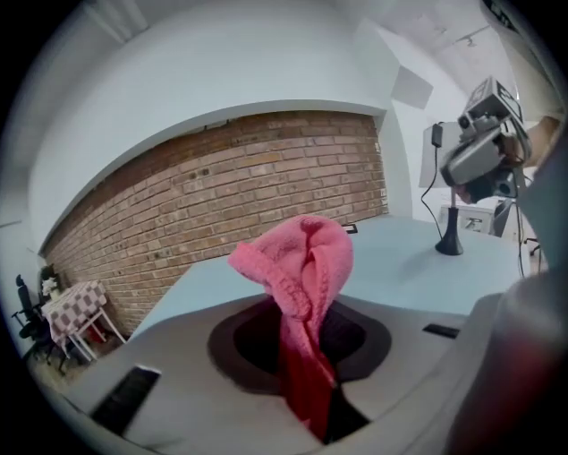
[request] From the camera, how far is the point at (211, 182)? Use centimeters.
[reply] Its depth is about 61.9 cm.
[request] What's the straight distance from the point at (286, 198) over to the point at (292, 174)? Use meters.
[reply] approx 0.130 m
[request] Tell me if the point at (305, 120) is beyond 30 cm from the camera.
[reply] Yes
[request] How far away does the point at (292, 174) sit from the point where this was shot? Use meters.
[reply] Around 0.667 m.
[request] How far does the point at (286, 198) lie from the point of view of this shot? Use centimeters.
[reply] 68.5 cm from the camera.
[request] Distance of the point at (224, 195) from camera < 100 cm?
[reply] Yes
